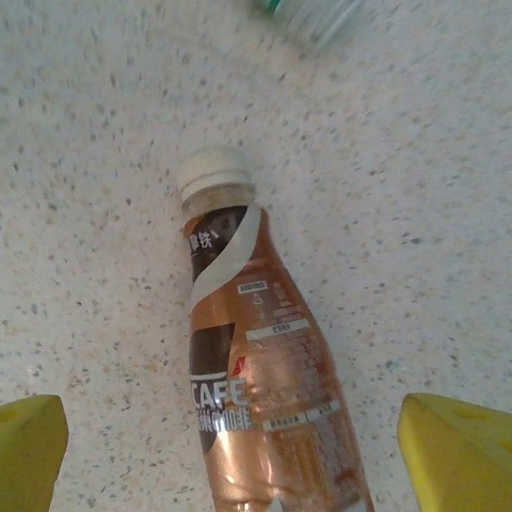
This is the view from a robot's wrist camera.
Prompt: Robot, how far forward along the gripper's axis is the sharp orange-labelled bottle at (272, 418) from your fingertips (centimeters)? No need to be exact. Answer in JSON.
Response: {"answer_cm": 4}

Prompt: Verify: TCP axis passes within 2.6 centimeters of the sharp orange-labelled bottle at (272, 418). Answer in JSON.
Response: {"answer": false}

